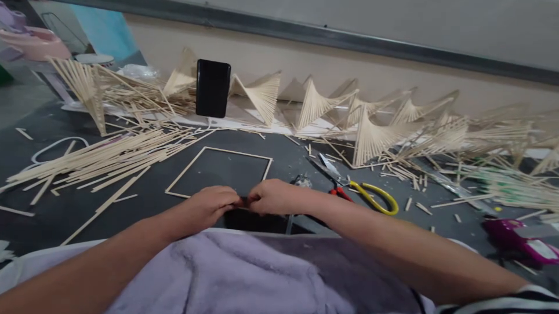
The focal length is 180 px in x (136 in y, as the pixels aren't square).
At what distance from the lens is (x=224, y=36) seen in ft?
1.44

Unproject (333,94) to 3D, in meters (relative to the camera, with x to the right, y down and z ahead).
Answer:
(0.166, -0.264, 0.611)

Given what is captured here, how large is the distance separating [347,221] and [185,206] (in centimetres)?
21.2

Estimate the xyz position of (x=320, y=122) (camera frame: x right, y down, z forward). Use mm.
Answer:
(128, -145, 609)

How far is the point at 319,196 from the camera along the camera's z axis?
0.804ft

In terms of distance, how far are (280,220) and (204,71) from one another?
17.82 inches

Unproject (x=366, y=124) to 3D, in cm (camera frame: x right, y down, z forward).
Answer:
(20.2, -10.3, 46.3)

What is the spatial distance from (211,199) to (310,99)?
0.44 meters

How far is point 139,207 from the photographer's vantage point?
0.28 m

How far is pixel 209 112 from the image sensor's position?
1.491 feet

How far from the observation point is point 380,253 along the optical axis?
0.22 metres

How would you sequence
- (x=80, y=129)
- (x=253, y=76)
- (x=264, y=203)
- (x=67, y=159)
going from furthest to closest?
(x=253, y=76)
(x=80, y=129)
(x=67, y=159)
(x=264, y=203)

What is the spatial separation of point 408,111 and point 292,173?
0.49 m

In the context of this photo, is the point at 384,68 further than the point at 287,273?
Yes

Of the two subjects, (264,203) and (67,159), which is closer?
(264,203)

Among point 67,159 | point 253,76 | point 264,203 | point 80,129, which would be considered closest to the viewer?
point 264,203

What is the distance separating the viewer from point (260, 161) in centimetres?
42.1

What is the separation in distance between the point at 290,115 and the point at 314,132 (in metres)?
0.12

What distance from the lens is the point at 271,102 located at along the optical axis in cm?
50.8

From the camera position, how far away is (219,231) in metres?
0.28

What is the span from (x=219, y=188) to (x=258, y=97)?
0.34m

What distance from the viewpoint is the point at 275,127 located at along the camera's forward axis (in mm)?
538
